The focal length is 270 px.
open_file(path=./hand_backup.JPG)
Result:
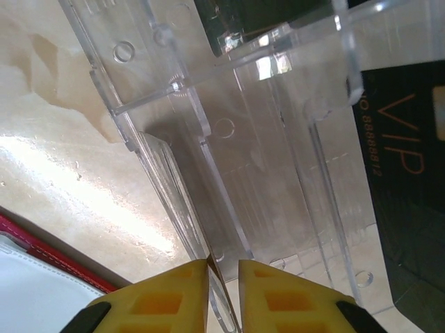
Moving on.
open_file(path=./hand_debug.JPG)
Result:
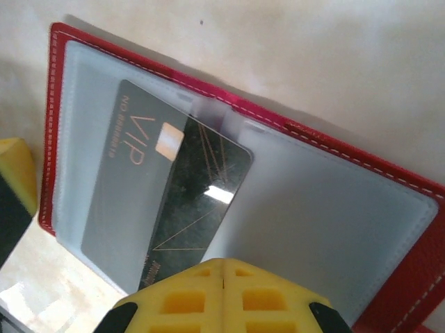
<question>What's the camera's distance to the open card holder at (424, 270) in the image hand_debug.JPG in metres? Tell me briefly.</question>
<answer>I'd say 0.07 meters.</answer>
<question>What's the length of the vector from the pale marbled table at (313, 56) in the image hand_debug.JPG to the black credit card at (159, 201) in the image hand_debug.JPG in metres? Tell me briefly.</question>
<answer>Close to 0.07 meters.</answer>
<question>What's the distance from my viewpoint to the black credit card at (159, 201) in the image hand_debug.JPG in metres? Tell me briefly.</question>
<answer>Estimated at 0.10 meters.</answer>
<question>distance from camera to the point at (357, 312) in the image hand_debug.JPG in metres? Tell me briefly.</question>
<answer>About 0.08 meters from the camera.</answer>
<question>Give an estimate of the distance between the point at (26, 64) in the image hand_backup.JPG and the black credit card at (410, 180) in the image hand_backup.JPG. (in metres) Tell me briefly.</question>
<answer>It's about 0.13 meters.</answer>
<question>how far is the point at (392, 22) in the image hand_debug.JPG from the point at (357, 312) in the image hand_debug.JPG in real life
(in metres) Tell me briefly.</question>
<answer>The distance is about 0.08 meters.</answer>
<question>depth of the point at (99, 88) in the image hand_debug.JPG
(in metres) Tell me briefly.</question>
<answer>Somewhere near 0.10 meters.</answer>
